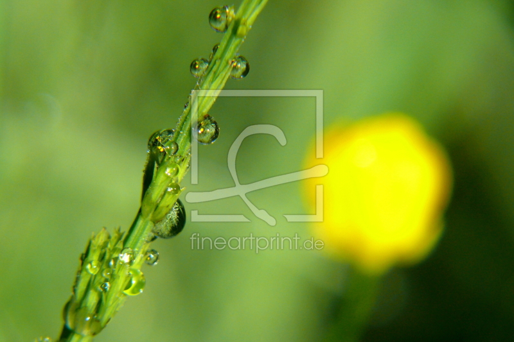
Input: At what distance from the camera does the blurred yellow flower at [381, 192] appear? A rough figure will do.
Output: 79 millimetres.
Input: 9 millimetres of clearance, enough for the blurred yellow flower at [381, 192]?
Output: No.
